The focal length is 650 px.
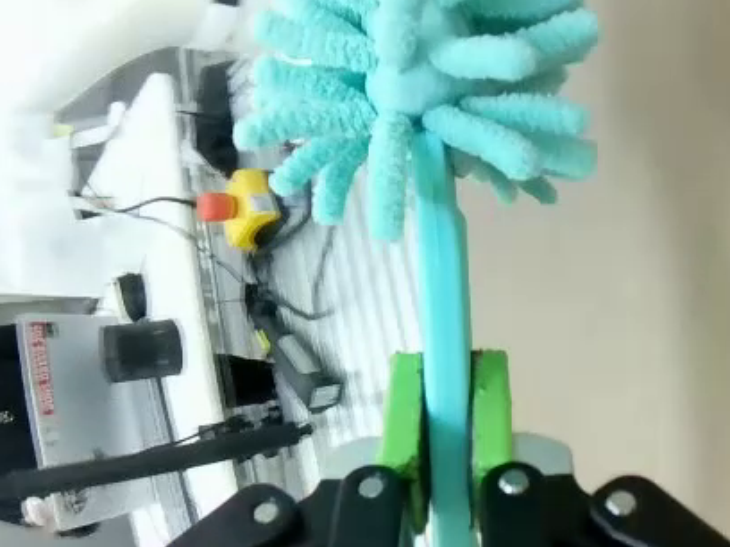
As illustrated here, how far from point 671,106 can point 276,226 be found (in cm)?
59.8

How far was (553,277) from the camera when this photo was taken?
1.038ft

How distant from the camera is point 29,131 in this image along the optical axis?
95.1cm

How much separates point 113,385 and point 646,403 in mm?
972

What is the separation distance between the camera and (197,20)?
0.51 meters

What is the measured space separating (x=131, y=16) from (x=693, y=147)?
0.42 m

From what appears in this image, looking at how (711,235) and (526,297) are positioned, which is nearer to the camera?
(711,235)

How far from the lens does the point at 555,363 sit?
31.9 cm

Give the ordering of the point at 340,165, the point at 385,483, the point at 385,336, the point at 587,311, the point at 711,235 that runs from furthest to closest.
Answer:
1. the point at 385,336
2. the point at 587,311
3. the point at 711,235
4. the point at 340,165
5. the point at 385,483

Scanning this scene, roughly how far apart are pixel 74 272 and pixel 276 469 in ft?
1.19

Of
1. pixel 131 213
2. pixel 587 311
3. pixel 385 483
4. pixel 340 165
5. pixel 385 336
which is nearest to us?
pixel 385 483

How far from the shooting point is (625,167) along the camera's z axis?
277mm

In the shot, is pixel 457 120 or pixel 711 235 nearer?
pixel 457 120

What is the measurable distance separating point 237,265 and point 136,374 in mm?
206

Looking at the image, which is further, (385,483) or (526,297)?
(526,297)

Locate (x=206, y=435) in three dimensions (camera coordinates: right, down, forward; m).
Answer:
(-0.203, 0.206, 0.793)

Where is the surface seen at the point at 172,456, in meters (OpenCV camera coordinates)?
(-0.167, 0.158, 0.529)

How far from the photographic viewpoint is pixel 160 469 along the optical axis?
0.52m

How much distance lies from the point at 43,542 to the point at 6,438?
24.99 inches

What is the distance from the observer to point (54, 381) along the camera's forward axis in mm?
950

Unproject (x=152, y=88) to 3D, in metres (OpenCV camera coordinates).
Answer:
(-0.317, -0.268, 0.894)

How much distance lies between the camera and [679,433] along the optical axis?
0.26 meters

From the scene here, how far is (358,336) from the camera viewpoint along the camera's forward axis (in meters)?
0.70
